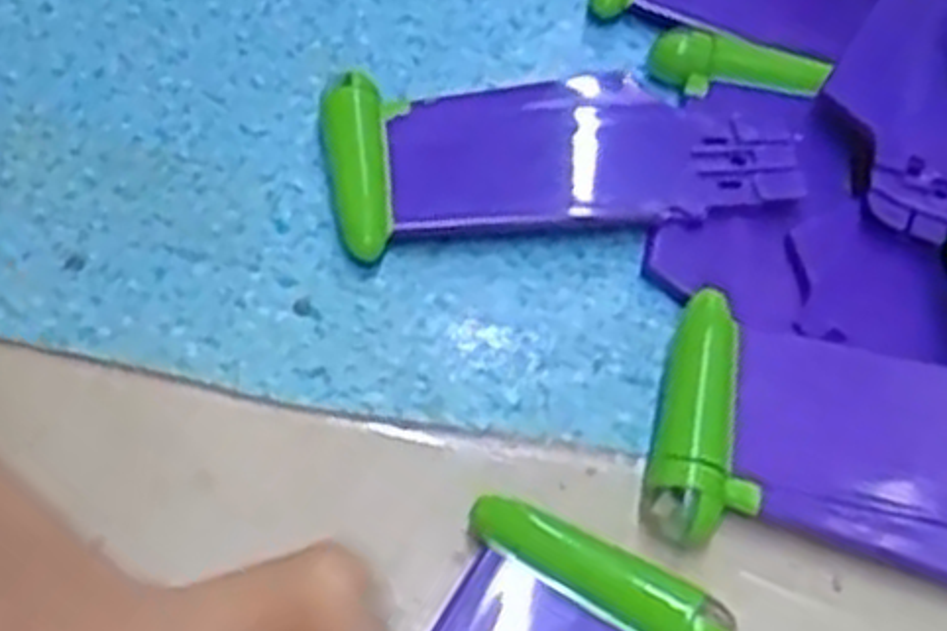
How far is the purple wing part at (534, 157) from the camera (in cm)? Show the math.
Edge pixels: (327, 166), (800, 166)
Real size ≈ 9.4 cm
Size in pixels = 800 - 327 = 473 px
Focal length ≈ 1410 px
Distance from the camera = focal length * real size / size in pixels = 1410 * 9.4 / 473 = 28.0 cm
